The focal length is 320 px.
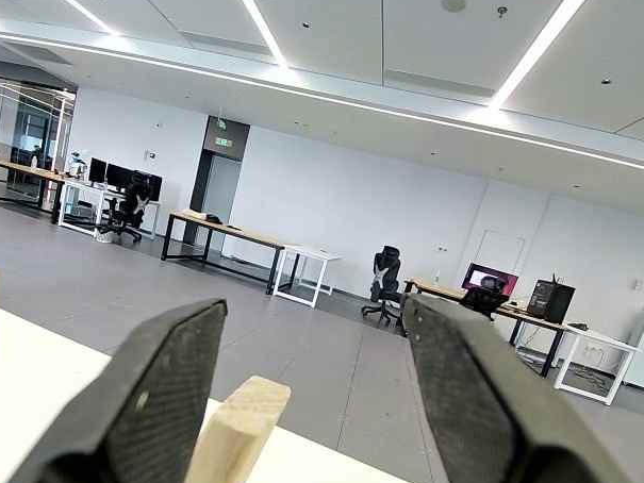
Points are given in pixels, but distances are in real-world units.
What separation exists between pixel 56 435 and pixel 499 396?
2.87 inches

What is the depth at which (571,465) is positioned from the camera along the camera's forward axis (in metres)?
0.04

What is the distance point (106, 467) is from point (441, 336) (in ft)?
0.22

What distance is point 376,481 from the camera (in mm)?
334

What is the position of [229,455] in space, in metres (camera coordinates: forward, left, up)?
(0.121, 0.037, -0.085)

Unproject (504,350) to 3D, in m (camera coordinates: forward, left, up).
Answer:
(0.063, -0.036, -0.022)

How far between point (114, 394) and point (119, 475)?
0.01 m

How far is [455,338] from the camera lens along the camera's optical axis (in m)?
0.07

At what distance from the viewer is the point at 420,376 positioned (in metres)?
0.08

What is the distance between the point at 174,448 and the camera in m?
0.07

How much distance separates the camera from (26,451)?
0.955ft

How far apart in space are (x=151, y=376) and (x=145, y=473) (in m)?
0.02

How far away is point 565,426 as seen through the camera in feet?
0.16

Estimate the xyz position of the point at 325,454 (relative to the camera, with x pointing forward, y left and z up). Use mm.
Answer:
(356, -4, -249)

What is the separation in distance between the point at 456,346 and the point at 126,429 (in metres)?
0.06

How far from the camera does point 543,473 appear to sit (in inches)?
1.87

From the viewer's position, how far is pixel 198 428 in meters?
0.08
